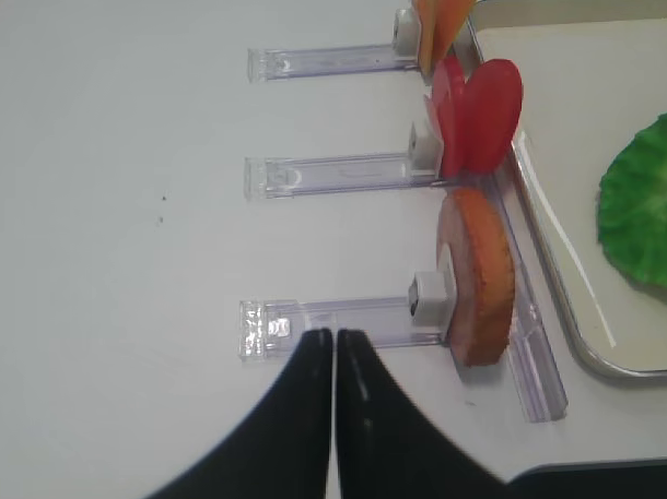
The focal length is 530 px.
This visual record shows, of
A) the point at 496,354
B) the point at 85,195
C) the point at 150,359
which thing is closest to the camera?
the point at 496,354

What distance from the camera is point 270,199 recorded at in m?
0.41

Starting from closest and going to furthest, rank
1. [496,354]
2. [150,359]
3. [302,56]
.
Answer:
[496,354] → [150,359] → [302,56]

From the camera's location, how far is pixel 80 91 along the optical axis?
1.606ft

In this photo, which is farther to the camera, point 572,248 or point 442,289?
point 572,248

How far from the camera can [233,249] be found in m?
0.39

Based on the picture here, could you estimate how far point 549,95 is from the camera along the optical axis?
0.44 metres

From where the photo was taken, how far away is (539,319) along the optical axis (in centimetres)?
33.0

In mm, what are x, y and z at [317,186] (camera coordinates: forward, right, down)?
(412, -12, -49)

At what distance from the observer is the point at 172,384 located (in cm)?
33.4

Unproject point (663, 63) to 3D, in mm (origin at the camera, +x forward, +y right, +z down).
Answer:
(448, 276, -156)

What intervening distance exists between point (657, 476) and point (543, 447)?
0.05m

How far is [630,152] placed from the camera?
1.192 ft

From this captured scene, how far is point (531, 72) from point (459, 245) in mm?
250

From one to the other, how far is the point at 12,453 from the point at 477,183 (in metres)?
0.35

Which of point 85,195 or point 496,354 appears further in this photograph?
point 85,195

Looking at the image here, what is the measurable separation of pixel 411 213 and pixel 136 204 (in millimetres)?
212

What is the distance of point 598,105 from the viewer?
1.402ft

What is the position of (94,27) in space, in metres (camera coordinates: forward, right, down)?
(0.538, -0.243, -0.225)

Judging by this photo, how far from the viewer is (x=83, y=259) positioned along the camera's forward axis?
1.284 ft

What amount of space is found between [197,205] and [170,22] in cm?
24.1

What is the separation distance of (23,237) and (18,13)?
299mm
